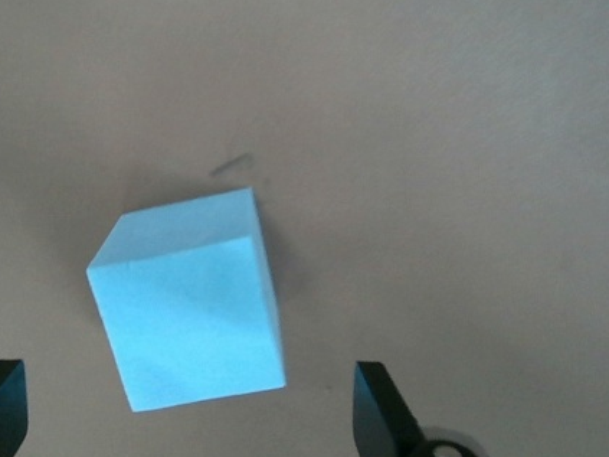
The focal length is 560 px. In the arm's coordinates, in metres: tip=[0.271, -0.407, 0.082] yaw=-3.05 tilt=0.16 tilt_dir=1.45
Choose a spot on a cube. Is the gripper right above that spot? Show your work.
Cube: at (180, 277)
Where the gripper would land: (198, 339)
Offset right in the image ≈ -0.005 m
Offset up in the image ≈ 0.024 m
Image right, in the arm's axes = (cos(yaw), sin(yaw)) = (cos(-3.05), sin(-3.05)) = (-0.996, -0.091)
Image up, in the arm's axes = (-sin(yaw), cos(yaw)) = (0.091, -0.996)
Move = offset right × image right + offset up × image up = -0.005 × (-0.996, -0.091) + 0.024 × (0.091, -0.996) = (0.007, -0.023) m
New position = tip + move = (0.271, -0.407) + (0.007, -0.023) = (0.278, -0.430) m
Length of the move = √(0.007² + (-0.023)²) = 0.024 m
Lined up (within 0.02 m)? 0.024 ≥ 0.02, so no
